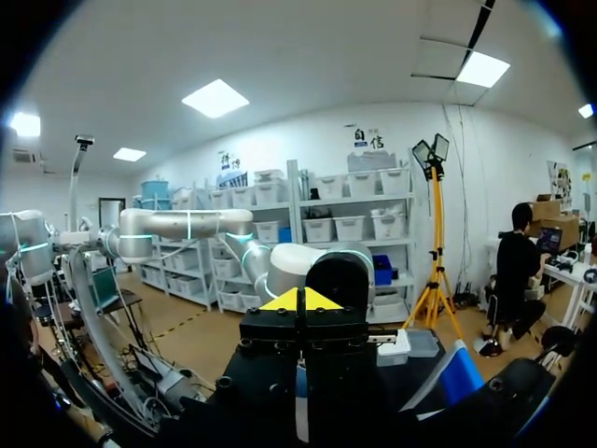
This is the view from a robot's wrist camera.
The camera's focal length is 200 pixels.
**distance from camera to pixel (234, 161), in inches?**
108.7 in

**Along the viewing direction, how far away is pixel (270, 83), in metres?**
1.722 m

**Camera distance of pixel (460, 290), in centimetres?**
181.7 cm

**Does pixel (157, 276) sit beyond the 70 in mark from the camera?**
yes

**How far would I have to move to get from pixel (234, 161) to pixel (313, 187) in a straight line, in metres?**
1.334 m

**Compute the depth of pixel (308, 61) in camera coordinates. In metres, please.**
1.397 m

